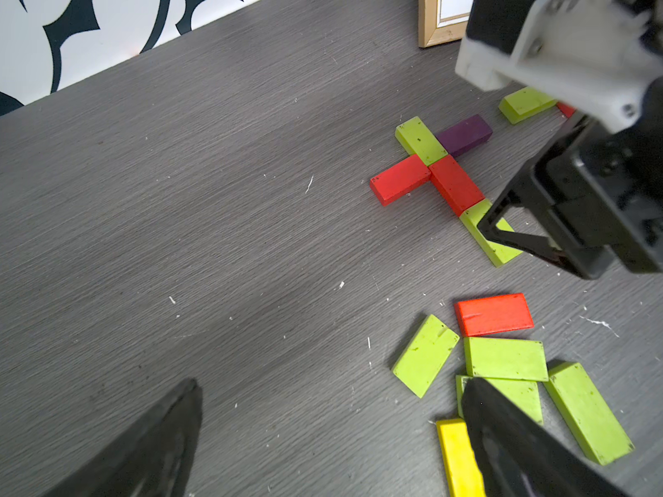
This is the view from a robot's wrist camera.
Point <262, 136> — depth? Answer in a sentence.
I'd say 13.8 in.
which is deeper point <640, 120> or point <506, 410>
Answer in a sentence.
Point <640, 120> is further.
Of the two, point <357, 220> and point <593, 51>, which one is farther back? Answer in a sentence.
The more distant is point <357, 220>.
how far away is point <281, 459> from the camera in this shot
Answer in a sentence.
Its depth is about 9.4 in.
